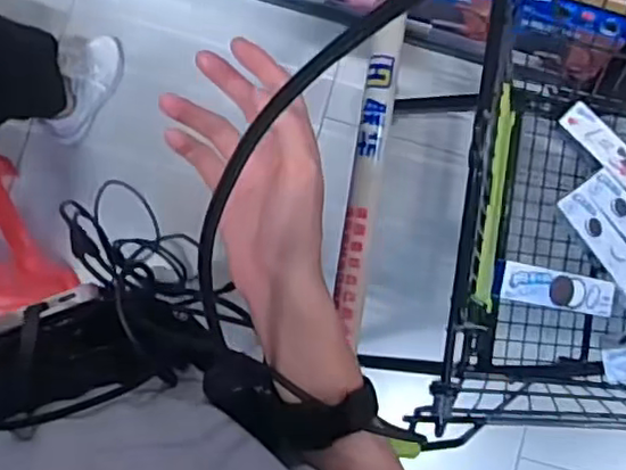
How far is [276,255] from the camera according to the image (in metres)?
0.408

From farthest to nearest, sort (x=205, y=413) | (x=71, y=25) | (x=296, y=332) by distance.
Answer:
1. (x=71, y=25)
2. (x=205, y=413)
3. (x=296, y=332)

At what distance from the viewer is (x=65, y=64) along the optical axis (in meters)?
1.563

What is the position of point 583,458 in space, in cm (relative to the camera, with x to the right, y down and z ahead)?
(70.4, 57.9, 180.7)

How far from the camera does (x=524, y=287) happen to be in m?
1.005

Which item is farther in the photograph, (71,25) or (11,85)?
(71,25)

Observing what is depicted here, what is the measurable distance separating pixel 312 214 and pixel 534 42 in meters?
1.160

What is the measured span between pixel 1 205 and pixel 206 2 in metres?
0.632

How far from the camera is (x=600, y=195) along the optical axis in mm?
1076

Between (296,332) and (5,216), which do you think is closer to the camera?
(296,332)

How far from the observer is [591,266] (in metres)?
1.118

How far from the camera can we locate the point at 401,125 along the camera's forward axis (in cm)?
158.4

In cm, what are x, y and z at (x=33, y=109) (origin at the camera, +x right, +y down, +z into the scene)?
(-50.5, -22.8, 133.6)

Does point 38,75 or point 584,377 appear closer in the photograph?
point 584,377

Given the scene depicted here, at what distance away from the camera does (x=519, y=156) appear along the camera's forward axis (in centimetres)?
117.4

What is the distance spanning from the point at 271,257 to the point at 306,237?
0.077ft

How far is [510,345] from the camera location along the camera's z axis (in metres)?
1.134

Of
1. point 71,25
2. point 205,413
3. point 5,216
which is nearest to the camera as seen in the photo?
point 205,413

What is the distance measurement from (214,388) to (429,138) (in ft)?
3.793

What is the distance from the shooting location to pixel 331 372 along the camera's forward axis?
1.412 feet

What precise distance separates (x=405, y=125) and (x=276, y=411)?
1.196 m

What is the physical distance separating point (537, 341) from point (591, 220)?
212mm

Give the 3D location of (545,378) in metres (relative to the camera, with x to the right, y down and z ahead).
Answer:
(0.350, 0.215, 1.046)
